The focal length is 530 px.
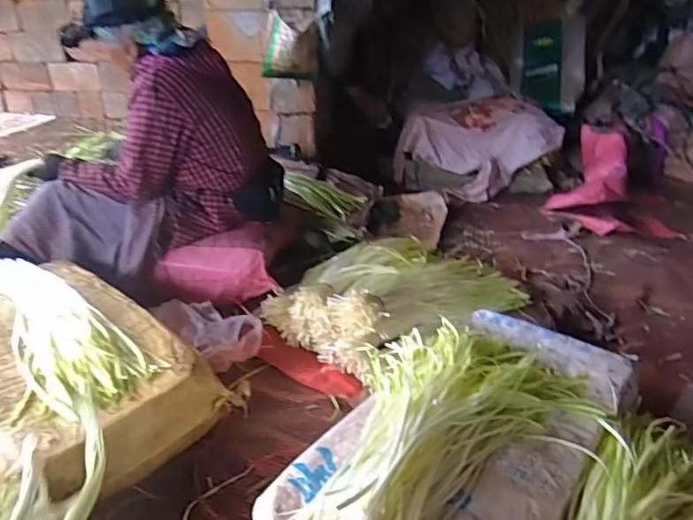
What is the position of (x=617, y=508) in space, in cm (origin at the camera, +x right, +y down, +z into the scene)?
(36.4, 33.3, 70.7)

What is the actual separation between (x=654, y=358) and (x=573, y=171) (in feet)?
4.773

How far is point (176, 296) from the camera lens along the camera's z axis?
4.815 ft

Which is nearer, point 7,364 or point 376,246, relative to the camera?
point 7,364

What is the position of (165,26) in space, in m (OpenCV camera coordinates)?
(-0.455, -0.589, 1.325)

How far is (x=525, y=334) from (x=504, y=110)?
1.521m

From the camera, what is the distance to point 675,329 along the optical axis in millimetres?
1404

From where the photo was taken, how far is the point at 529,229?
6.778 ft

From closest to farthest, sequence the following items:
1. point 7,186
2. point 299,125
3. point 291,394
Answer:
point 291,394
point 7,186
point 299,125

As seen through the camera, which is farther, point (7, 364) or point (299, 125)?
point (299, 125)

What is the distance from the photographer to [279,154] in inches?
86.64

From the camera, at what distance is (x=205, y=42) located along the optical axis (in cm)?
138.0

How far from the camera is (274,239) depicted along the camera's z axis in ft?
5.208

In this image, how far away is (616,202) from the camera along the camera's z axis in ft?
6.699

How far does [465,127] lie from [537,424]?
171.2cm

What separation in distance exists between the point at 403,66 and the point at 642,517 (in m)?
2.286

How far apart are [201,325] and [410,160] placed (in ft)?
4.761

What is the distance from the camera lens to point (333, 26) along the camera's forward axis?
6.194 feet

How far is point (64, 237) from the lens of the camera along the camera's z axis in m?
1.390

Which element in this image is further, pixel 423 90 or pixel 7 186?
pixel 423 90

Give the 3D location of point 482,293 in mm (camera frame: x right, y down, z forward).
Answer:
(358, 87, 1388)

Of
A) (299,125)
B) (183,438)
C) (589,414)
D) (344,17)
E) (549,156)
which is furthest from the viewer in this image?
(549,156)

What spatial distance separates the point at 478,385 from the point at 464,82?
2224 millimetres
